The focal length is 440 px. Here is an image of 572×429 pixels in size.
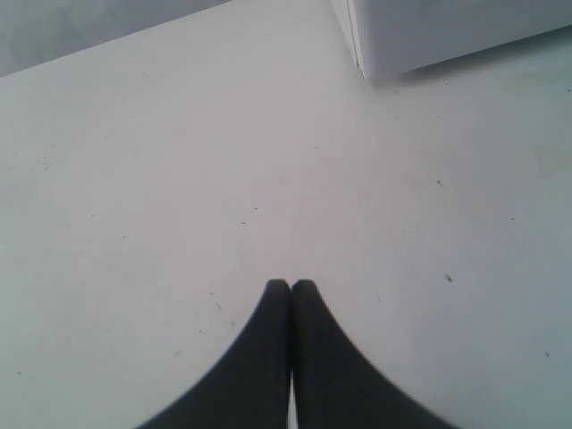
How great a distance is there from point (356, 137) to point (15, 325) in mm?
313

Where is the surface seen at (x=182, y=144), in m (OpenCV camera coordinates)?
(-0.105, -0.052, 0.454)

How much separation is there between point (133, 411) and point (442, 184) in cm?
25.4

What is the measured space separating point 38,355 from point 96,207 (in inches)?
5.89

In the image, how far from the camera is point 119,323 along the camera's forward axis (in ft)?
1.01

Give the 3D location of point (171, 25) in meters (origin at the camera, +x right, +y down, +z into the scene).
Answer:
(-0.175, -0.261, 0.684)

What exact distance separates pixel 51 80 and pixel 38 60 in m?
0.15

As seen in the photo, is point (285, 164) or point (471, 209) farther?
point (285, 164)

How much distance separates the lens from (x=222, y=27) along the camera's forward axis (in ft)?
2.07

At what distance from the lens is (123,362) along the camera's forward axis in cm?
28.2

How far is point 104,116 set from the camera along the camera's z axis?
21.28 inches

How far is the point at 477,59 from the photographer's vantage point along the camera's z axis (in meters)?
0.42

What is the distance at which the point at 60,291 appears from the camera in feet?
1.15

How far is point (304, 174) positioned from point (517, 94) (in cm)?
19.5

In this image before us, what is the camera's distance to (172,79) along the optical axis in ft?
1.84

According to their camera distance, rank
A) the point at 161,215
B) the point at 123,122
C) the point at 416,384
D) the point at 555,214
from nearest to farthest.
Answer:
the point at 416,384, the point at 555,214, the point at 161,215, the point at 123,122

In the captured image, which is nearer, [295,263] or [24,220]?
[295,263]

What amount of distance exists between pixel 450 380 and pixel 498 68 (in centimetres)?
30.1

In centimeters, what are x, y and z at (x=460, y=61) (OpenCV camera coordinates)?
(17.1, -12.9, 43.0)

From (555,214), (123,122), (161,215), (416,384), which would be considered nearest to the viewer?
(416,384)

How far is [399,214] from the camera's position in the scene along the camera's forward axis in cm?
31.8

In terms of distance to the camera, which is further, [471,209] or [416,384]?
[471,209]

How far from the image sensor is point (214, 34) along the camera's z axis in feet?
2.04
